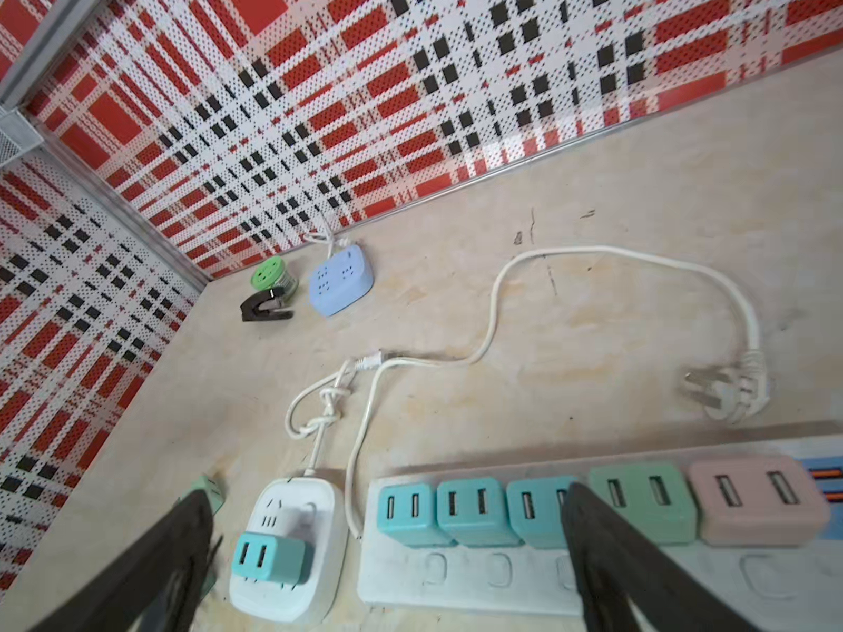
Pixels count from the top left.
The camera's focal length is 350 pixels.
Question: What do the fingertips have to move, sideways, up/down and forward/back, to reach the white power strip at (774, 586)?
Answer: 7 inches to the right, 4 inches down, 1 inch forward

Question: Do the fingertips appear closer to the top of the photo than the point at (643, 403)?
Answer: no

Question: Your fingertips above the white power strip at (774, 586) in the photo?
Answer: yes

